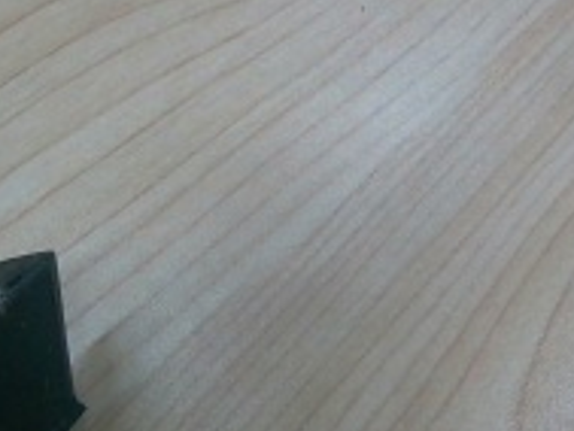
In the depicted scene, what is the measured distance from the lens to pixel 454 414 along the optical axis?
94mm

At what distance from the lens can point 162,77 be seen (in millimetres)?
126

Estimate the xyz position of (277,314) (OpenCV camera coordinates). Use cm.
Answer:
(-0.1, 1.6, 10.3)

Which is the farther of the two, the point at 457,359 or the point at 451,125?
the point at 451,125

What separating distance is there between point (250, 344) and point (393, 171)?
1.52 inches

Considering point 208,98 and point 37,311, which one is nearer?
point 37,311

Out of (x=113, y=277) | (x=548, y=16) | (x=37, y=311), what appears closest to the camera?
(x=37, y=311)

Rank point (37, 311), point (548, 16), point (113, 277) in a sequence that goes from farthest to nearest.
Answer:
1. point (548, 16)
2. point (113, 277)
3. point (37, 311)

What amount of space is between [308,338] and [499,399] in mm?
30

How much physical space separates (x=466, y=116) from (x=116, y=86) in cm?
6.4

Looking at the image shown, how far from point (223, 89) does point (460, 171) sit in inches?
1.79

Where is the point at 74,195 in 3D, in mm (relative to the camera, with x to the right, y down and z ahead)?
(-36, -3, 115)

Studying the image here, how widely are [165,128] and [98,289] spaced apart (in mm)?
32

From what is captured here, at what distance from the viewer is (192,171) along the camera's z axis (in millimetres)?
116

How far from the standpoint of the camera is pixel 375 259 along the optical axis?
0.348 ft

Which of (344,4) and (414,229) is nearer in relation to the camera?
(414,229)

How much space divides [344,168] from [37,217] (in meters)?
0.05

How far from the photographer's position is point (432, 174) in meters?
0.11

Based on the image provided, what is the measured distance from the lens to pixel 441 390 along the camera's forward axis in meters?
0.10

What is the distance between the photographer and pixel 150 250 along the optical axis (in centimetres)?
10.9

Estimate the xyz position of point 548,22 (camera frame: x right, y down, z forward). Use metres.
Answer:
(0.051, -0.037, 0.128)

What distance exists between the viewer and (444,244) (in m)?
0.11

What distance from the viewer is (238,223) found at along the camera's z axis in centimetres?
11.1
